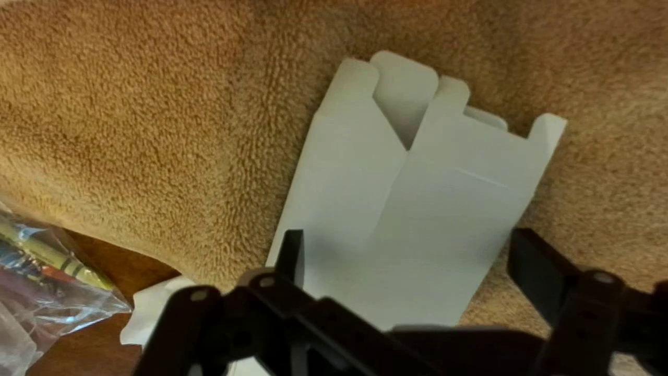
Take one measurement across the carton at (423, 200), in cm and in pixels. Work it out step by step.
Real size ≈ 8.9 cm
Opposite edges: (303, 144), (507, 240)
Size in the image = sqrt((507 - 303)^2 + (240 - 144)^2) = 225 px
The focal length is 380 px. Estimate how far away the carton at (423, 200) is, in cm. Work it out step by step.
Depth = focal length * real size / size in the image = 380 * 8.9 / 225 = 15.0 cm
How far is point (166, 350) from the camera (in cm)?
8.8
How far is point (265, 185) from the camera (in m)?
0.174
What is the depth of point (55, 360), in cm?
24.2
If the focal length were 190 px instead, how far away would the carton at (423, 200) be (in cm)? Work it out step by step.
Depth = focal length * real size / size in the image = 190 * 8.9 / 225 = 7.5 cm
